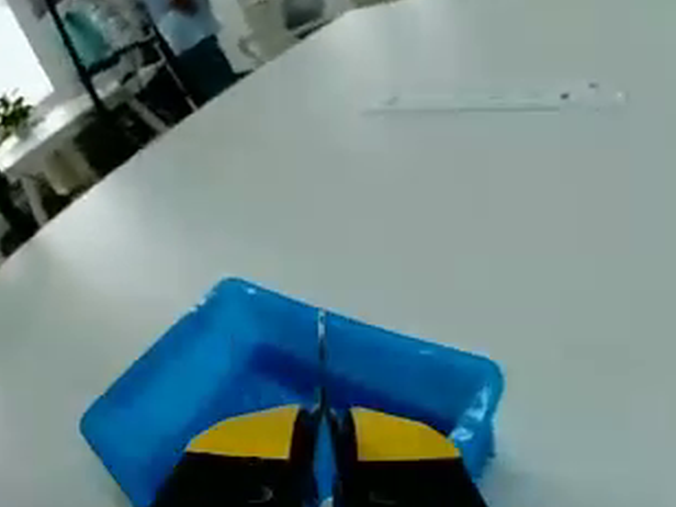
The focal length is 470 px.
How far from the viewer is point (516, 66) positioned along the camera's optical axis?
1.486ft

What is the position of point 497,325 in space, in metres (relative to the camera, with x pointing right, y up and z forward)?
(0.082, -0.039, 0.228)

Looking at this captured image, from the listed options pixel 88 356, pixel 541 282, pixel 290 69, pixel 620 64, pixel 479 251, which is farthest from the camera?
pixel 290 69

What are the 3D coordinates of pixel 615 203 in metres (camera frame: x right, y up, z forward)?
(0.175, 0.026, 0.254)

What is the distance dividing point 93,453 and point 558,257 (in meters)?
0.306

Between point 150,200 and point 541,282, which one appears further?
point 150,200

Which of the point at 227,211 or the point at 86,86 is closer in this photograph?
the point at 227,211

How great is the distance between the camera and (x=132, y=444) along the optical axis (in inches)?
8.31

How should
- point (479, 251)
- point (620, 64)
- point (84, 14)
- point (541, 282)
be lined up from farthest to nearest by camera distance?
1. point (84, 14)
2. point (620, 64)
3. point (479, 251)
4. point (541, 282)

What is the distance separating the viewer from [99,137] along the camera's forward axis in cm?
236.1

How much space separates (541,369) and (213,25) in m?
2.140

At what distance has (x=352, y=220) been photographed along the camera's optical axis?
1.149ft

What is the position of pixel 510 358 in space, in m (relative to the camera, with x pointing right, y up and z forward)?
(0.083, -0.053, 0.211)

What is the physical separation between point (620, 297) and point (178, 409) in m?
0.240

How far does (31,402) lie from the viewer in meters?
0.306

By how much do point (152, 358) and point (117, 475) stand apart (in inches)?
2.82

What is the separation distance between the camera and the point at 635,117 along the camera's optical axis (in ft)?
1.002

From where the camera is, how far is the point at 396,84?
0.540 metres

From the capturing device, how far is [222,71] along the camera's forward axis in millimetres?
2018

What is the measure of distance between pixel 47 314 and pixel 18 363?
0.069 m

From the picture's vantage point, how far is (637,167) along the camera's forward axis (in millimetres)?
266

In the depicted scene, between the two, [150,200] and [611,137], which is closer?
[611,137]

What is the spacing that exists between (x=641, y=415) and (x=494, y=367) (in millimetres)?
82
